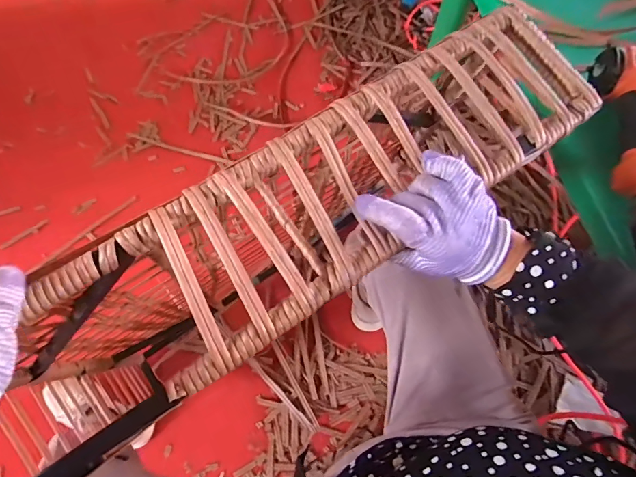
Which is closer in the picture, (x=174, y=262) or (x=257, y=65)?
(x=174, y=262)

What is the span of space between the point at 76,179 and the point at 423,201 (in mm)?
1035

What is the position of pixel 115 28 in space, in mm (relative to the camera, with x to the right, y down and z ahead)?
(-634, -657, 1277)

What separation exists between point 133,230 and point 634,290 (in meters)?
0.388

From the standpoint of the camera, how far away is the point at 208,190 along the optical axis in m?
0.322

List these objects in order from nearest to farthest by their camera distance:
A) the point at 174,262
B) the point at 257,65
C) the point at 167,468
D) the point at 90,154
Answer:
the point at 174,262 < the point at 167,468 < the point at 90,154 < the point at 257,65

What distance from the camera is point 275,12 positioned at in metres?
1.302

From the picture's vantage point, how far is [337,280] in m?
0.318

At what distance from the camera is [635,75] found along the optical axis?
1.669 ft

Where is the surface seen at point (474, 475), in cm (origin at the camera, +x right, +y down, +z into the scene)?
(10.0, 15.2, 25.8)

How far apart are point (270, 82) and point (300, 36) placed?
197 millimetres

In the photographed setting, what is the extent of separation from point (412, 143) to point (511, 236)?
11.4cm

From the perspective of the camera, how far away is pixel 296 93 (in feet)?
3.889

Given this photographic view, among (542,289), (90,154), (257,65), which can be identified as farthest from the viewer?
(257,65)

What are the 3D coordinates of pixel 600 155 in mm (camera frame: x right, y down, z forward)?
(342, -100, 503)

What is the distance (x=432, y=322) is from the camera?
1.611ft

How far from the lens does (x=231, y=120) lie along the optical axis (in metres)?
1.143

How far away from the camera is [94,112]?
45.05 inches

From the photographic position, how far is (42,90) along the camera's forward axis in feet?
3.839

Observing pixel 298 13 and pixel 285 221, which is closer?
pixel 285 221

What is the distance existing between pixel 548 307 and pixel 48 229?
1.079 meters

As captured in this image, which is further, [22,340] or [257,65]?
[257,65]

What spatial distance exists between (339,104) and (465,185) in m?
0.128
